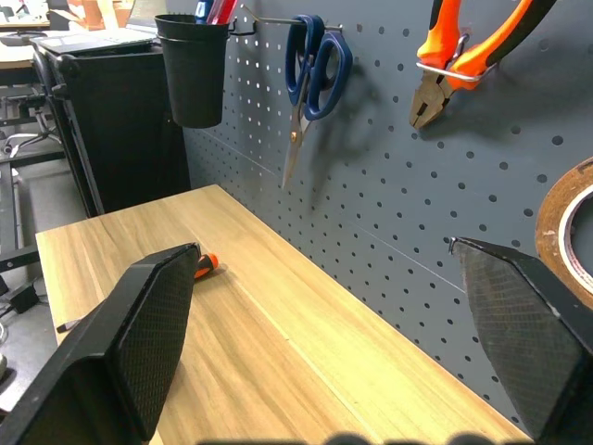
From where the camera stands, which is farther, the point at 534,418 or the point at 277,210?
the point at 277,210

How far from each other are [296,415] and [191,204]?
0.39 m

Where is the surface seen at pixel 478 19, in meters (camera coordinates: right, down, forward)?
(0.113, -0.124, 0.220)

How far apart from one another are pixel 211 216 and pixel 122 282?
1.621 feet

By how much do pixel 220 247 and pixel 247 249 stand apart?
0.04 meters

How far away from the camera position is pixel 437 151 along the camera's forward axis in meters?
0.28

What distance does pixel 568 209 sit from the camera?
0.20m

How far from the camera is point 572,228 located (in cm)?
20.6

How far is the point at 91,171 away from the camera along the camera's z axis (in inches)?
31.30

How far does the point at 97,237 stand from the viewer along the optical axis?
528 millimetres

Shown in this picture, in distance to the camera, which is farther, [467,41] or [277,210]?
[277,210]

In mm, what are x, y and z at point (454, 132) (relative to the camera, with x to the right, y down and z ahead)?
(118, -67, 266)

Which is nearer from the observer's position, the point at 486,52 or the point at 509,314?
the point at 509,314

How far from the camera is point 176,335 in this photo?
8.4 centimetres

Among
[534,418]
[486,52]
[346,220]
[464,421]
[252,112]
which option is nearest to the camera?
[534,418]

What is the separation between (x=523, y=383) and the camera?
0.07 meters

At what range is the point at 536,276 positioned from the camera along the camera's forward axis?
7.4 centimetres

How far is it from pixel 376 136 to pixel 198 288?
0.26 m

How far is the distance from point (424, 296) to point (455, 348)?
5.1 centimetres

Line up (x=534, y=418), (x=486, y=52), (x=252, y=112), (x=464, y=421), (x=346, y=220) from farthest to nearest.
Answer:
(x=252, y=112) > (x=346, y=220) > (x=464, y=421) > (x=486, y=52) > (x=534, y=418)

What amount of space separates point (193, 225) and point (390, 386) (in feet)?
1.15

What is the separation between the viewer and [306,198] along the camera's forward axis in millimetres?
465

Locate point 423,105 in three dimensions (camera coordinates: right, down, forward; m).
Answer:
(0.095, -0.086, 0.265)
